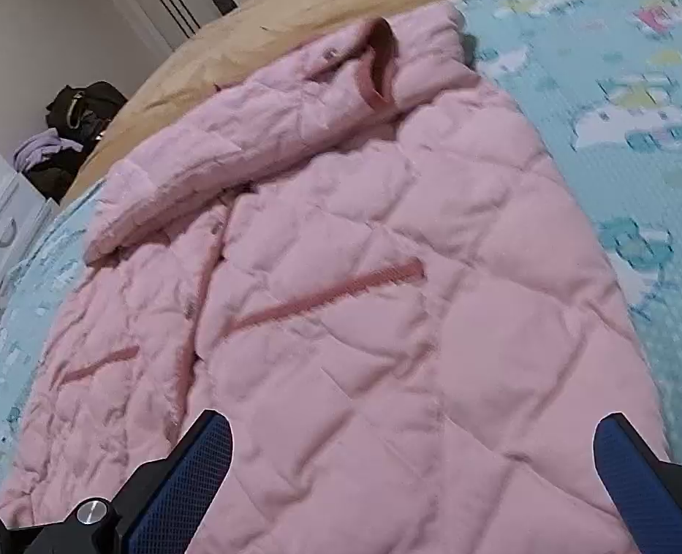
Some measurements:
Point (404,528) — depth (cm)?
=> 14.9 cm
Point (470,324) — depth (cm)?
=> 19.8 cm
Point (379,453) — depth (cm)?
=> 17.9 cm
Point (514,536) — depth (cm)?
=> 12.8 cm
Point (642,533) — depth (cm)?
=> 6.7 cm
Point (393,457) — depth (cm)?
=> 17.4 cm
